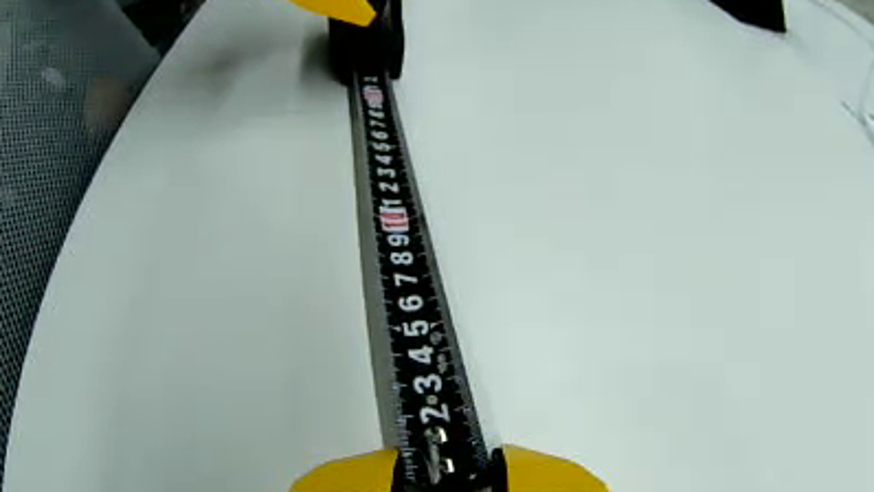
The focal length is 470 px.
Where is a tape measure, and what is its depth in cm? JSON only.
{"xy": [422, 378], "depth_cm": 12.9}
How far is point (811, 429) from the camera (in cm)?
12.5
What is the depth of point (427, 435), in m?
0.114
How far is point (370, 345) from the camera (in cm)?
15.5
